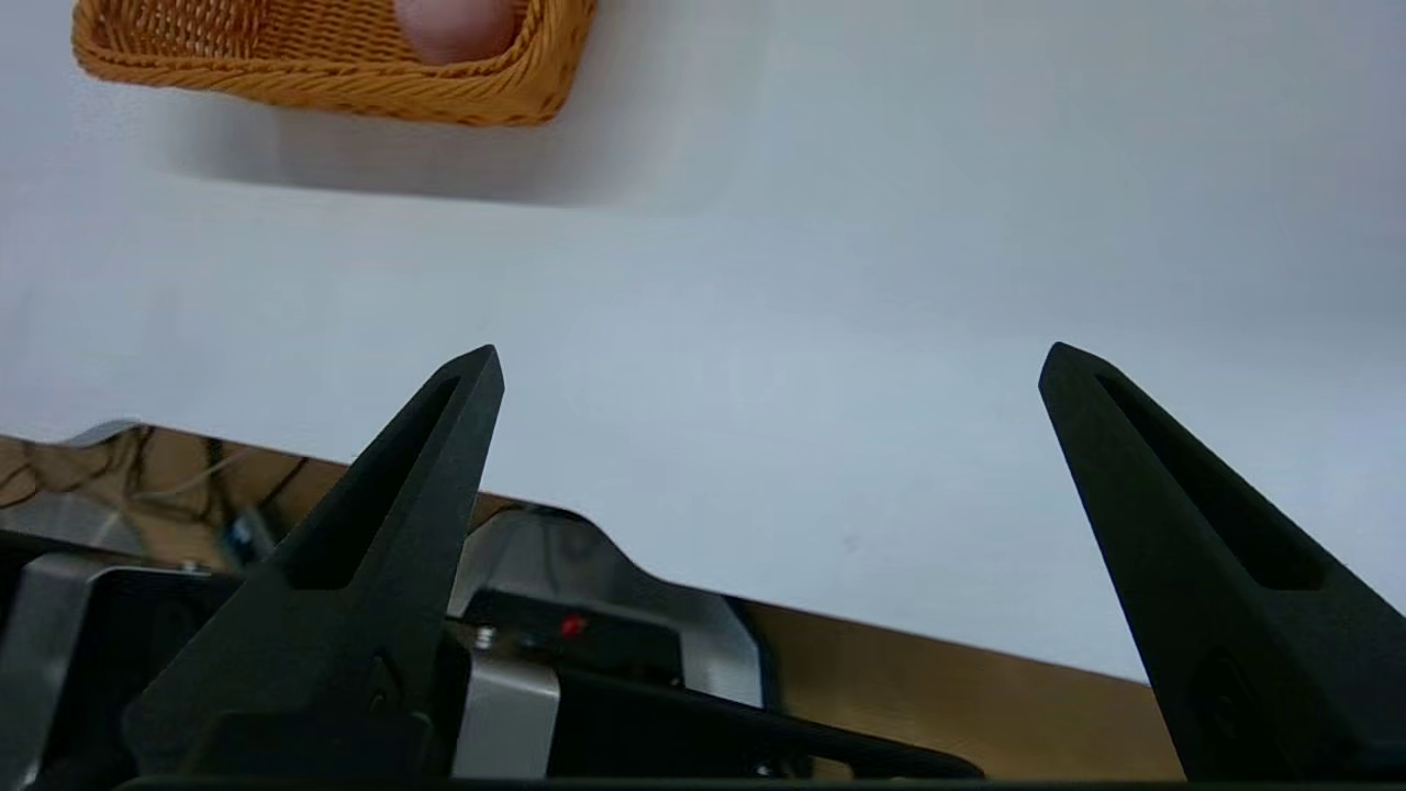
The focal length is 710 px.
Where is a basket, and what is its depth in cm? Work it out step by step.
Position in the image: (310, 69)
Endpoints: (78, 62), (577, 62)
Apparent size = 577 - 78 = 499 px
Physical size ~ 26.5 cm
Distance from the camera = focal length * physical size / apparent size = 710 * 26.5 / 499 = 37.7 cm
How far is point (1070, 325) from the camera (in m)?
0.329
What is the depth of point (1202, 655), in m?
0.083
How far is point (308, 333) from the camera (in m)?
0.419
